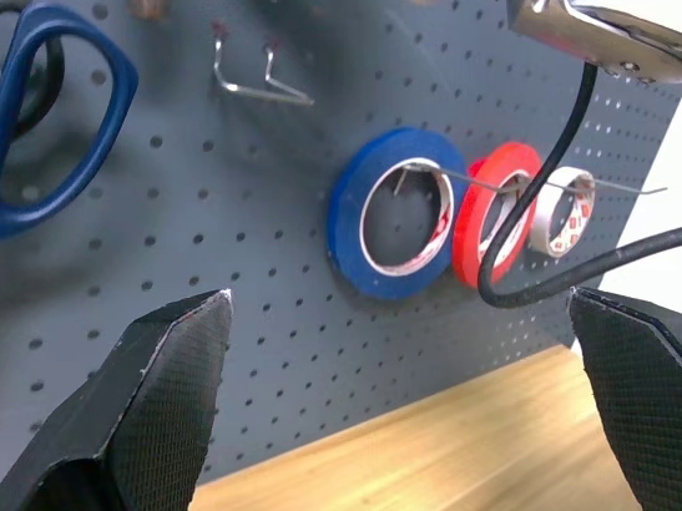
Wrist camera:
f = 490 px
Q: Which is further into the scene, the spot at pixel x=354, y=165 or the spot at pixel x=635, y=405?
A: The spot at pixel x=354, y=165.
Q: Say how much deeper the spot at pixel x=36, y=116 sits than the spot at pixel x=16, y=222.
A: 26 millimetres.
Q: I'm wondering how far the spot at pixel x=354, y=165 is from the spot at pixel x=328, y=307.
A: 98 millimetres.
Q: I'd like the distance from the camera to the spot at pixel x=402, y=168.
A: 310 millimetres.
